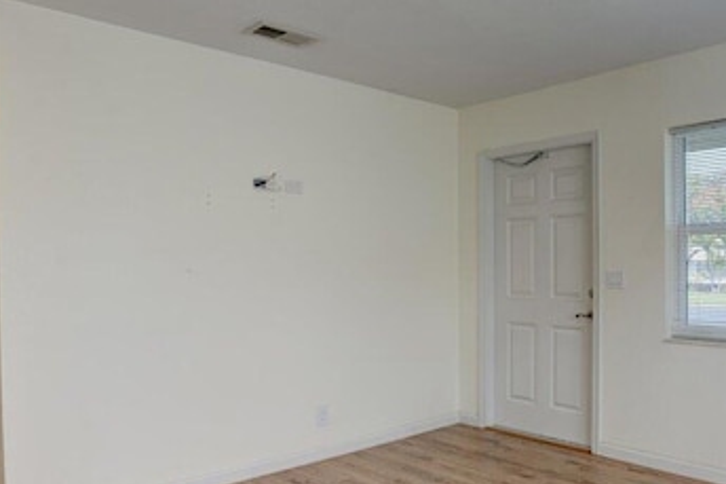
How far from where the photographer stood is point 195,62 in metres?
3.88

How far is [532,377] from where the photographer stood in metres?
4.79

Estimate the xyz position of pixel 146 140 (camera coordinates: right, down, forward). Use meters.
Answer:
(-1.18, -0.55, 3.67)

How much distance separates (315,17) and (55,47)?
4.30 feet

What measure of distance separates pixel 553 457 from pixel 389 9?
3.05 metres

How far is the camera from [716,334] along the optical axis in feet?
12.0

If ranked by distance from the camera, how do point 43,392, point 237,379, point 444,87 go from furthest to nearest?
1. point 444,87
2. point 237,379
3. point 43,392

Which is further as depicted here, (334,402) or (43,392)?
(334,402)

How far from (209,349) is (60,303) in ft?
2.80

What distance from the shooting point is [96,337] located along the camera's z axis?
3.46 metres

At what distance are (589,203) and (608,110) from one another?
0.66 metres

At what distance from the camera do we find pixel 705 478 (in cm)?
357

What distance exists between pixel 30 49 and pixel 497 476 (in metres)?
3.48

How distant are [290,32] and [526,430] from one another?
10.9ft

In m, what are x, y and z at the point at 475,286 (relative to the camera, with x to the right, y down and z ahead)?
(0.95, 0.37, 5.17)

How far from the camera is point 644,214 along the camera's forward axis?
3956 mm

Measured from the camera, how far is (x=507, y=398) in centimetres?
497

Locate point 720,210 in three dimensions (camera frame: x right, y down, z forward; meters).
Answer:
(2.18, -0.19, 3.67)

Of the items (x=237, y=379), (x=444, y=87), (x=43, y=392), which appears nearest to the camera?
(x=43, y=392)

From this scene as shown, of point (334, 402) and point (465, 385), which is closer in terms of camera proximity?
point (334, 402)

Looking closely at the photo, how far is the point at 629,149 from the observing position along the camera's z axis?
4060 millimetres

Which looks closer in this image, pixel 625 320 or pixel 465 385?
pixel 625 320

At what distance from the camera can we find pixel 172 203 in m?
3.75
